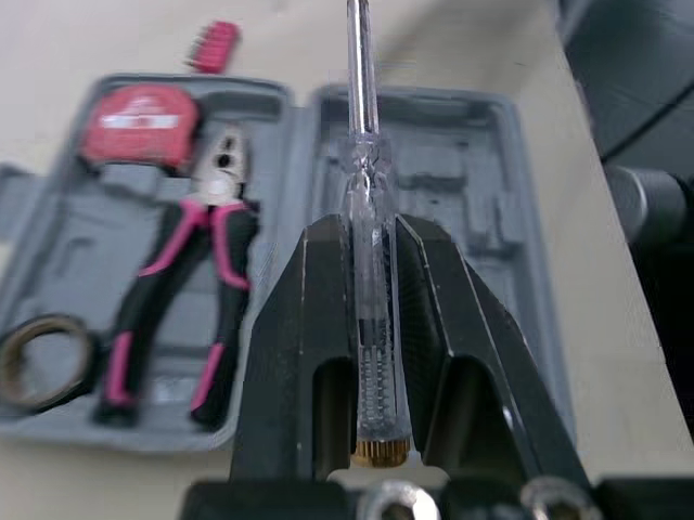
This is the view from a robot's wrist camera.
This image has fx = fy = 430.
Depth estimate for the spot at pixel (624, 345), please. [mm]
191 millimeters.
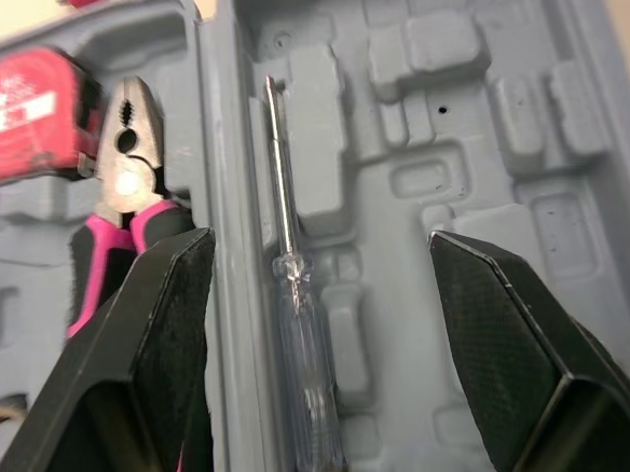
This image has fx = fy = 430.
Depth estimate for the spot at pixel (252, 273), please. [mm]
131 millimeters.
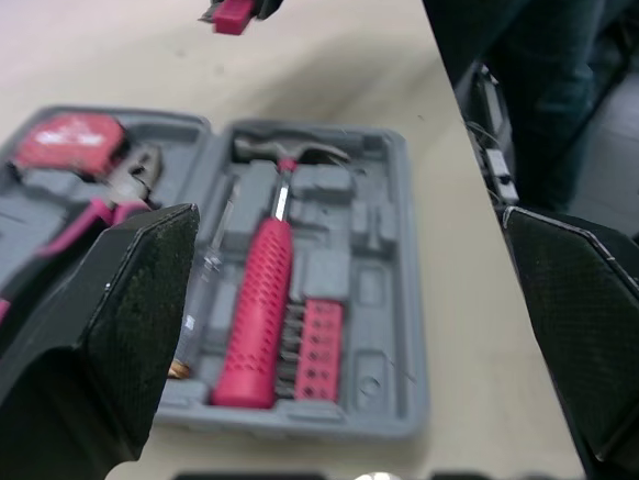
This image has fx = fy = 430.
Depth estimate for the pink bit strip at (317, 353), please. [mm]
177 millimeters.
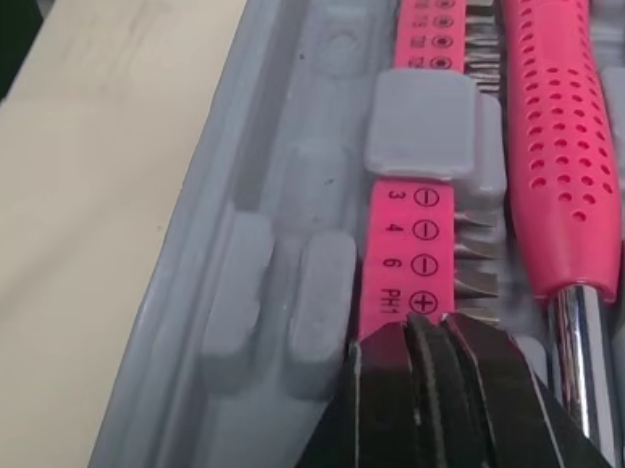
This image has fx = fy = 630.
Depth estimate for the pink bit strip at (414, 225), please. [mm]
115 millimeters.
